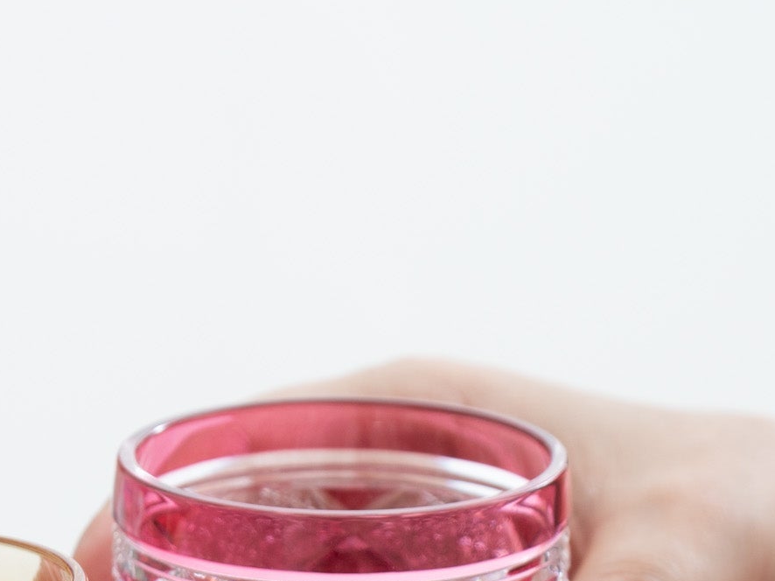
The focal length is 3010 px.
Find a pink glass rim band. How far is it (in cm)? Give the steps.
Location: (342, 529)
Endpoints: (115, 491), (566, 491)
Size in pixels = 566 − 115 = 451 px
True size ≈ 6.5 cm
Distance = focal length × true size / size in pixels = 3010 × 6.5 / 451 = 43.4 cm
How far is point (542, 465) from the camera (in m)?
0.444
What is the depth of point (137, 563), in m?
0.435
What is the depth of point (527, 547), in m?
0.436
